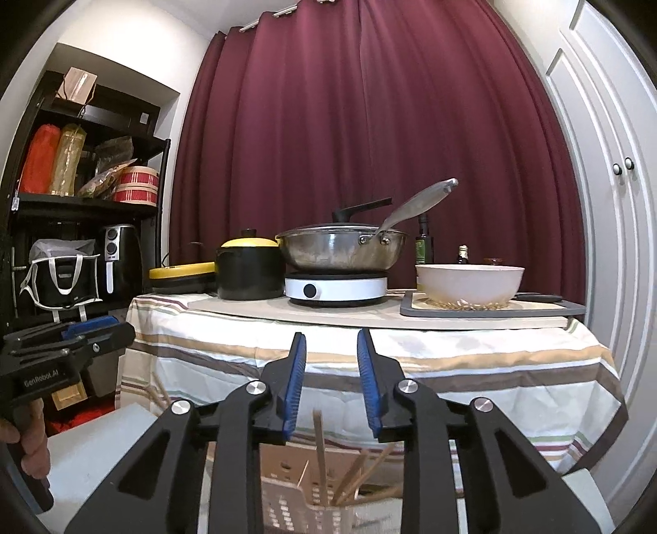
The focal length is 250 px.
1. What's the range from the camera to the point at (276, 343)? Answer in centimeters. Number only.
44.3
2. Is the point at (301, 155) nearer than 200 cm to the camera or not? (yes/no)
yes
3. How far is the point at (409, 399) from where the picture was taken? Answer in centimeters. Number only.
7.3
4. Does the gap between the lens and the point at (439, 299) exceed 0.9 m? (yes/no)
no
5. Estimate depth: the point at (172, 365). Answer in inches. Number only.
20.8
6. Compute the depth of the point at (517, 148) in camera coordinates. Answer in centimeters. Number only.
63.6
